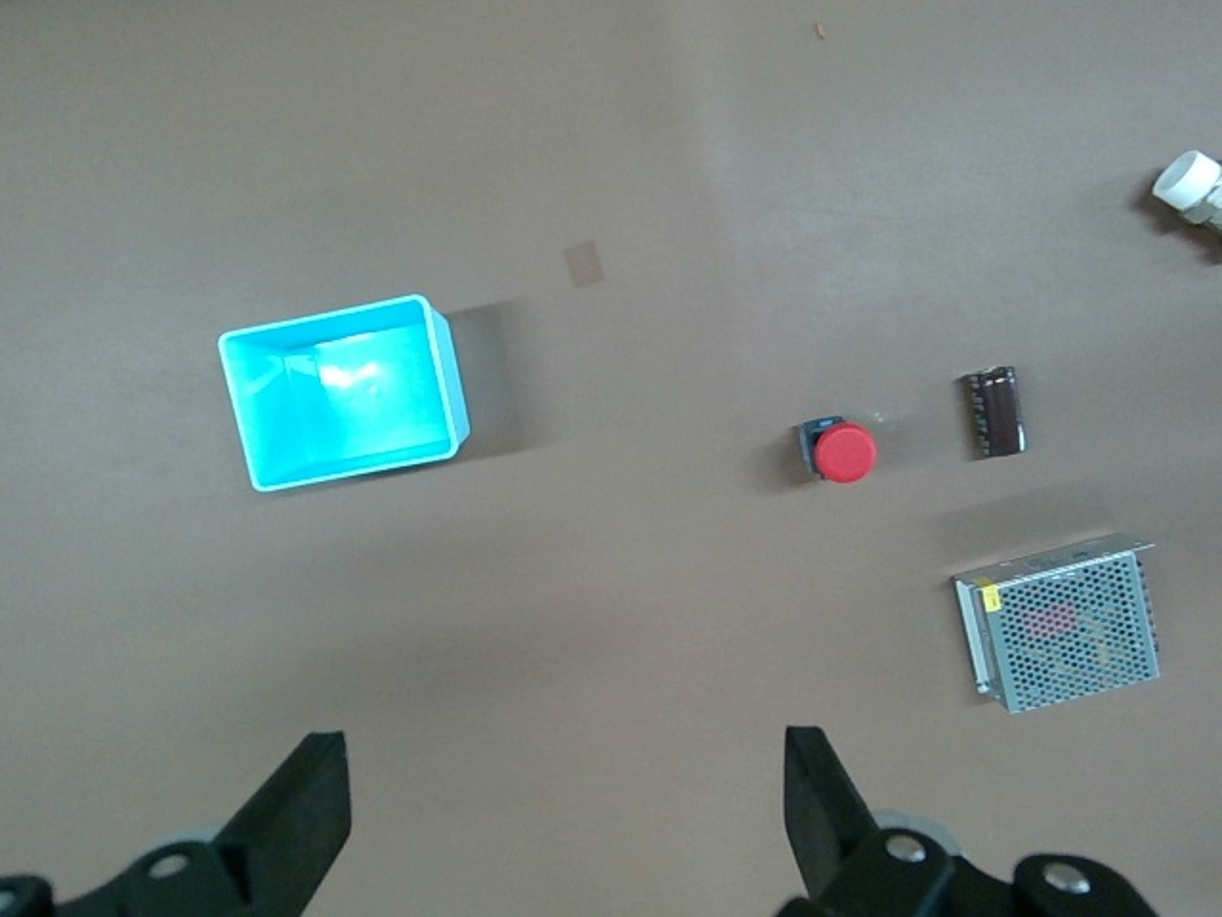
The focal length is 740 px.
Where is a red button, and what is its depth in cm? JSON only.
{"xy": [846, 449], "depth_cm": 47.6}
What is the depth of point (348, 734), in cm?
59.4
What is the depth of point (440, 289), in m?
0.550
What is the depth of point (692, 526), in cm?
56.4
